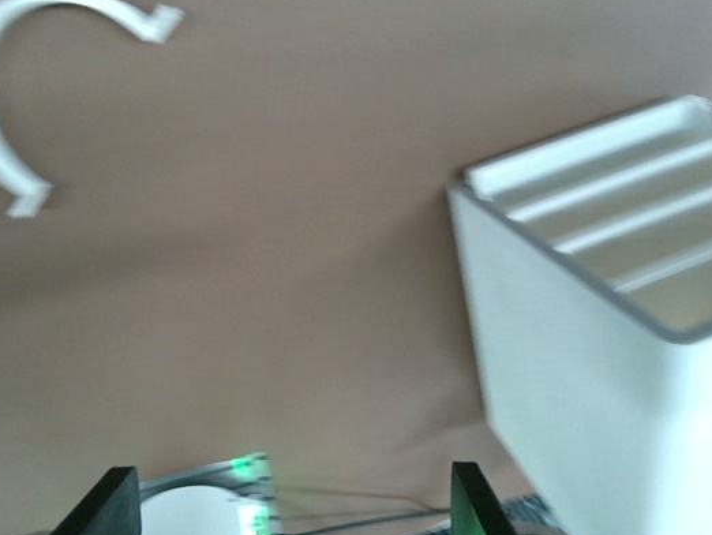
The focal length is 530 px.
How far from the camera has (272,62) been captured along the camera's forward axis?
426mm

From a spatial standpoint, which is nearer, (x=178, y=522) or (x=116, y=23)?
(x=116, y=23)

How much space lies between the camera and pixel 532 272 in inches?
16.47

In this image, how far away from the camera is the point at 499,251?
46.5cm

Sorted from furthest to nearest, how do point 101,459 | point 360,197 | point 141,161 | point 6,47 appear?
point 101,459 → point 360,197 → point 141,161 → point 6,47

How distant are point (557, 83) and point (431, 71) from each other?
132 mm

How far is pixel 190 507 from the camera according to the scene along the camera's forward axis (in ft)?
1.956

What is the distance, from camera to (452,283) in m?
0.590

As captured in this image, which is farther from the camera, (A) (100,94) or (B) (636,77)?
(B) (636,77)

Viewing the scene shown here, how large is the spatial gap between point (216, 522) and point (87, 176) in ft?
1.359

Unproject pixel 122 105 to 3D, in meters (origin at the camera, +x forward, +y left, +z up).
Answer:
(0.406, 0.183, 0.127)

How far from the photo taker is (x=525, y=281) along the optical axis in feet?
1.438

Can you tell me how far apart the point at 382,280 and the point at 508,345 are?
5.59 inches

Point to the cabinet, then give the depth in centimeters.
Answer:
(600, 407), 39.6 centimeters

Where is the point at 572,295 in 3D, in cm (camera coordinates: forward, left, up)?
(37.4, -15.0, -2.0)

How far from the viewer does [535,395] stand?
51.3 cm

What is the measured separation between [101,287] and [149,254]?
2.11 inches

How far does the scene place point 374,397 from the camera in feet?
2.090
